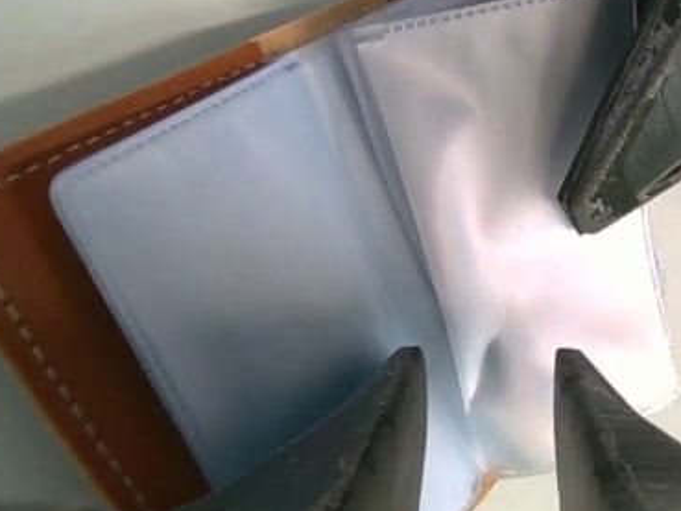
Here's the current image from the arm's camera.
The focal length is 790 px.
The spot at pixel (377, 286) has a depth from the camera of 5.9 inches.
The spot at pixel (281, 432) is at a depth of 5.2 inches.
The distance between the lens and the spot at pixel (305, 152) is 5.5 inches.
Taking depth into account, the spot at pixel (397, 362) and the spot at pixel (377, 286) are 0.7 inches apart.
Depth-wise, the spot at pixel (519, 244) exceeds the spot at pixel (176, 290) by 1.3 inches.
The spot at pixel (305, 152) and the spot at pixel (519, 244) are 1.8 inches apart.
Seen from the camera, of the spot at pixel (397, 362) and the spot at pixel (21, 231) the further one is the spot at pixel (397, 362).
